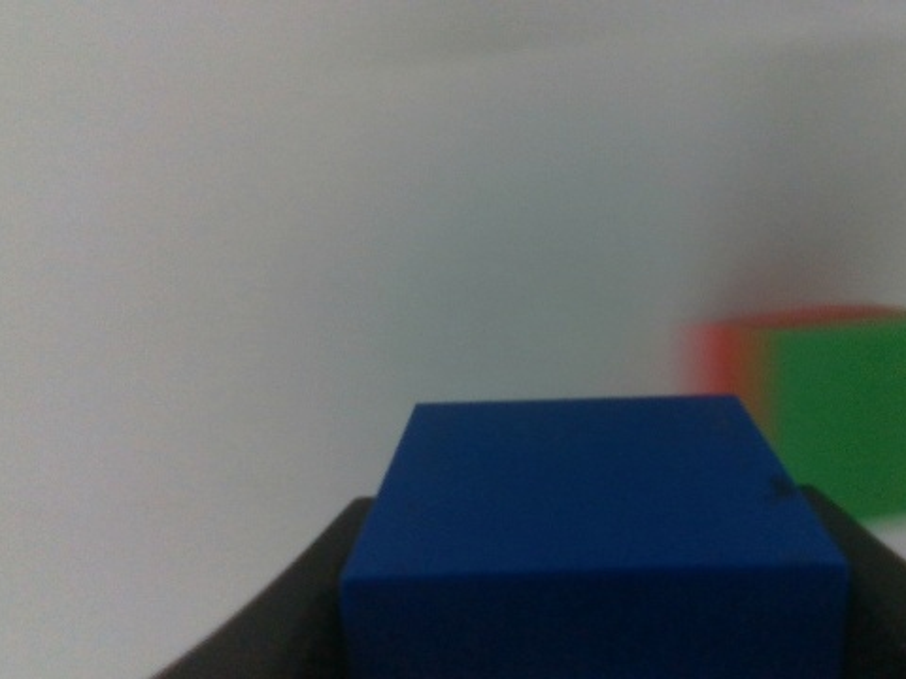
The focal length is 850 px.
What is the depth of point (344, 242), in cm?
28.0
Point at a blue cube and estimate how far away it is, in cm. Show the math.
Pixel: (593, 544)
Edge pixels: (359, 537), (827, 537)
Span in the image = 827 - 359 = 468 px
Actual span: about 5.5 cm
Depth = focal length * actual span / span in the image = 850 * 5.5 / 468 = 10.0 cm
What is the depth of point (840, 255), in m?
0.296
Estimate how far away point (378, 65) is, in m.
0.277
